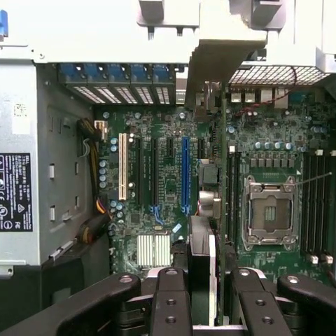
Can you tell how far the CPU socket at column 270, row 209 is from the camera? Roughly is fine.

About 36 cm

Okay, pixel column 8, row 311 versus pixel column 147, row 160: which one's closer to the camera?

Pixel column 8, row 311

What is the direct line distance between pixel column 147, row 160 and the CPU socket at column 270, row 209? Roughly is fine.

About 18 cm

Give me the depth of pixel column 289, row 183. Roughly is fine.

About 36 cm

Now determine: pixel column 47, row 107 or pixel column 150, row 166, which is farther from the camera?

Pixel column 150, row 166

Would pixel column 244, row 157 be more than 20 cm from the camera in this shot? Write 1 for yes and 0 for no.

1

Checking: how far is pixel column 76, row 57 from my camera right now? Roughly is fine.

About 22 cm

Roughly how far is pixel column 150, row 166 from pixel column 8, row 311 in the actual scene? Roughly is fine.

About 21 cm

